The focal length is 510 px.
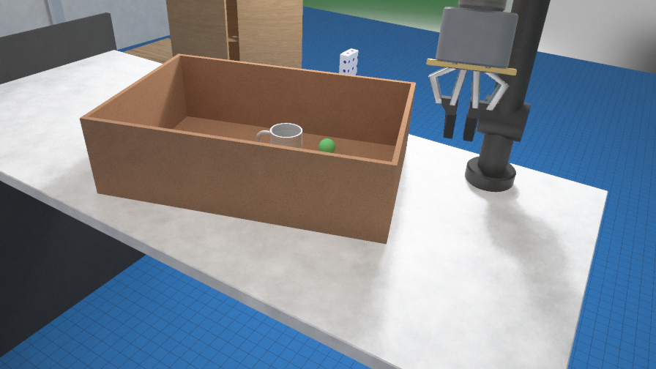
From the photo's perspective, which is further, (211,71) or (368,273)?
(211,71)

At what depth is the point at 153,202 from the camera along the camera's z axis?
3.375 feet

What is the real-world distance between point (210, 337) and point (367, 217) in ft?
3.98

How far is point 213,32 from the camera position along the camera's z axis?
2.37 metres

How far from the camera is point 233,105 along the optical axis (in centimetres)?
132.0

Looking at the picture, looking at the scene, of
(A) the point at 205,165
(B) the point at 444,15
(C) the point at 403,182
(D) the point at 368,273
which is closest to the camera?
(B) the point at 444,15

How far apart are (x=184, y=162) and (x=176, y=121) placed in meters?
0.40

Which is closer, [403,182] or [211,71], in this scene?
[403,182]

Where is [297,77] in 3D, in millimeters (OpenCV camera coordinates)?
(-74, -259, 1241)

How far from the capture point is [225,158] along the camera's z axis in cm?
93.3

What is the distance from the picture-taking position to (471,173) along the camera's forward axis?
112.8 centimetres

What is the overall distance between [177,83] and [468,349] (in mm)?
940

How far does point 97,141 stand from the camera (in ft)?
3.21

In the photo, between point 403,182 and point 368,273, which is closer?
point 368,273

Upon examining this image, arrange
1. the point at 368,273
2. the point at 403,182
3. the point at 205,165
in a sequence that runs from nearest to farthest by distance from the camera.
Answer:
the point at 368,273, the point at 205,165, the point at 403,182

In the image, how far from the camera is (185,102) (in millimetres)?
1348

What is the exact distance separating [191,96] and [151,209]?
0.43m

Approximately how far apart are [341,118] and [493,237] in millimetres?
485

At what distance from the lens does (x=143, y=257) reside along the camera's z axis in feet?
7.43

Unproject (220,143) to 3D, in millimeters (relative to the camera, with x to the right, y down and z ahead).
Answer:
(-193, -73, 918)

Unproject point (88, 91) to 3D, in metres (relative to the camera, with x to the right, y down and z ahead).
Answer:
(-0.699, -0.270, 1.486)

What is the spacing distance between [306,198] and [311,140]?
369 mm

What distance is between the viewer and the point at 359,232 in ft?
3.12
